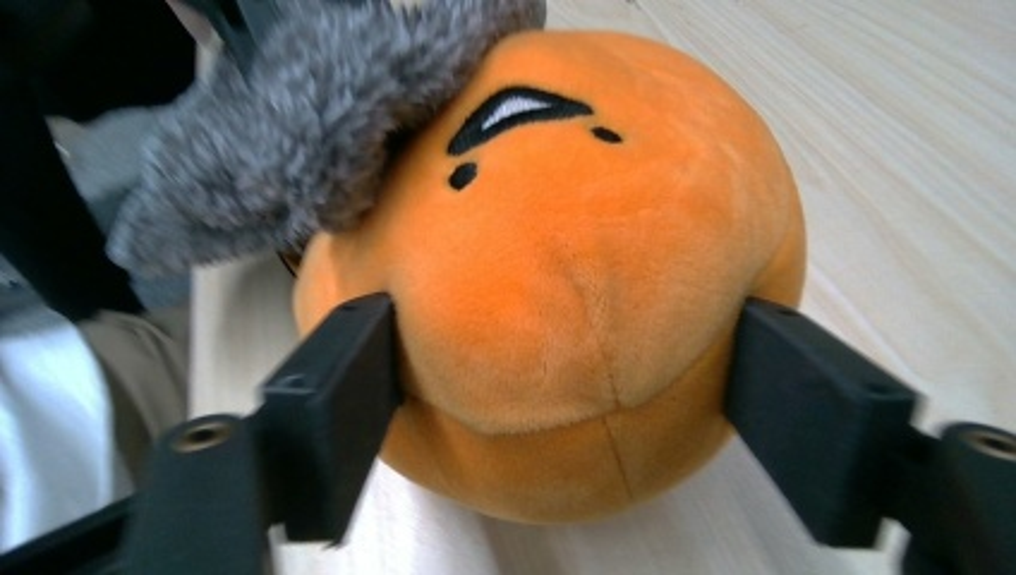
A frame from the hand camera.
Prompt: What depth would a depth sensor at the camera report for the orange pumpkin? Roughly is fine.
Response: About 81 mm

Prompt: How far should the jaws open to grab the orange pumpkin? Roughly is fine.
Response: About 97 mm

